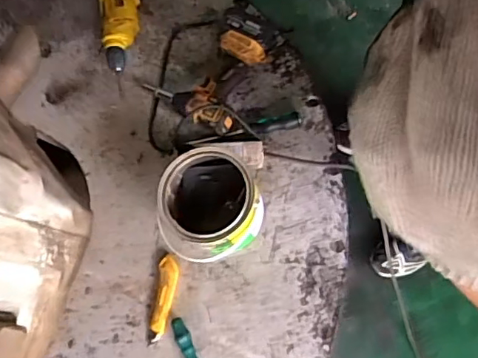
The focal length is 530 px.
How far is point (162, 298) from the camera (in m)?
0.927
